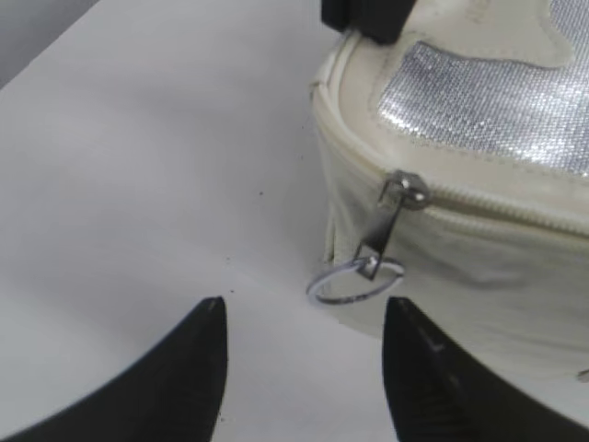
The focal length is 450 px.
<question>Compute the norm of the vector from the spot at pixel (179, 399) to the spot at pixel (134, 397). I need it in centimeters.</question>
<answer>Around 0.8 centimeters, point to point.</answer>
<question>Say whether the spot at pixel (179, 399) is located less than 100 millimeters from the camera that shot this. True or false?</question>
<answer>True</answer>
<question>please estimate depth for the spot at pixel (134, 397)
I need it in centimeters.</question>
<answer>Around 7.3 centimeters.</answer>
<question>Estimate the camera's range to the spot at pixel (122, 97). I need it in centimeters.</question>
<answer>32.7 centimeters from the camera.</answer>
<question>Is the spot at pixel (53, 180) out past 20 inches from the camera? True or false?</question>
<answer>False</answer>
